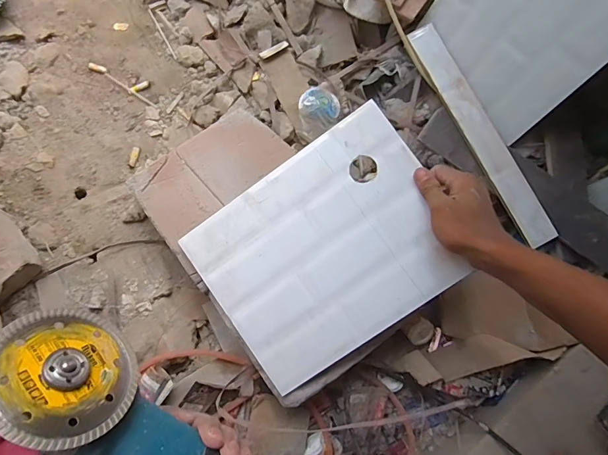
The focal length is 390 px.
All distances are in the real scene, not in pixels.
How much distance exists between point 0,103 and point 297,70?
48.5 cm

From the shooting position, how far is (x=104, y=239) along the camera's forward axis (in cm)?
59.0

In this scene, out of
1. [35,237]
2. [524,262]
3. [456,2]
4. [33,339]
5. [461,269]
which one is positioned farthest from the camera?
[456,2]

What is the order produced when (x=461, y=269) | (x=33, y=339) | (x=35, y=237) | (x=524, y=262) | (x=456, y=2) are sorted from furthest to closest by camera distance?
(x=456, y=2) > (x=35, y=237) > (x=461, y=269) > (x=524, y=262) > (x=33, y=339)

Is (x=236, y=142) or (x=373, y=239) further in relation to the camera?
(x=236, y=142)

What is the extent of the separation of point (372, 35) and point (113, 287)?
592 mm

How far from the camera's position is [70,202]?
1.954 feet

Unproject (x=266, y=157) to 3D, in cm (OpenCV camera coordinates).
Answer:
(-5.7, -10.4, 57.7)

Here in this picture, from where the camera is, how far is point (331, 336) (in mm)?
513

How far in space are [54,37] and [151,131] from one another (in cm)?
23.4

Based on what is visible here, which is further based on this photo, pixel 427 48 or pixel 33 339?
pixel 427 48

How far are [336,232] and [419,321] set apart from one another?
0.209 meters

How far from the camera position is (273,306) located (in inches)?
20.37

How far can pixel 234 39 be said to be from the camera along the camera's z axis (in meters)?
0.681

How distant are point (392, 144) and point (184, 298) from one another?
1.269ft

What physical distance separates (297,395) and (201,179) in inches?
12.94

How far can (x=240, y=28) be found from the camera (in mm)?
681

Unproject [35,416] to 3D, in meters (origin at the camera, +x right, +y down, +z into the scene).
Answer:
(-0.172, 0.121, 0.240)

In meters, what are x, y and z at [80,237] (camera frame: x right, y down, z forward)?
(-0.346, 0.016, 0.582)

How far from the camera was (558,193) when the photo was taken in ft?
2.151

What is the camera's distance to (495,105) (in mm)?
650

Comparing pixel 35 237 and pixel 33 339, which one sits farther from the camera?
pixel 35 237

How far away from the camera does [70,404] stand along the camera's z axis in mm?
257
